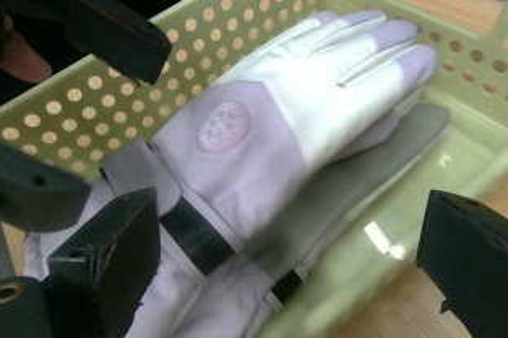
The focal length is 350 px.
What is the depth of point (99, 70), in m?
0.219
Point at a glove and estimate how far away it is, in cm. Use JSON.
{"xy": [305, 93], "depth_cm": 17.6}
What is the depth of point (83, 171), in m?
0.255
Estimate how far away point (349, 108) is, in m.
0.165
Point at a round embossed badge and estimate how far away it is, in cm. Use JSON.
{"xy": [224, 127], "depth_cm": 17.4}
